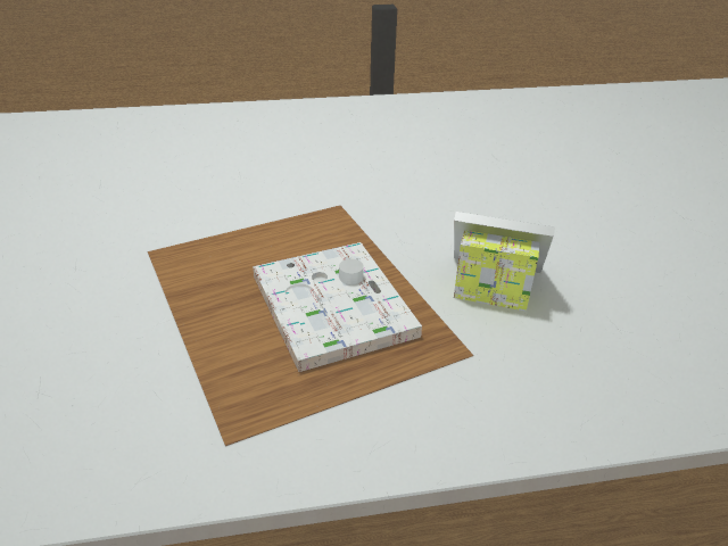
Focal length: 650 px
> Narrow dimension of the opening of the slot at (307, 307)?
~3.9 centimeters
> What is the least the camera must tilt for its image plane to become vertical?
~37 deg
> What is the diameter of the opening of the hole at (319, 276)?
~2.3 centimeters
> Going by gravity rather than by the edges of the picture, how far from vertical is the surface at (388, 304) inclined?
~90 deg
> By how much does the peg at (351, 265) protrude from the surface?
~1.9 centimeters
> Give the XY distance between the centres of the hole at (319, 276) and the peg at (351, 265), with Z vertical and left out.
~4.4 centimeters
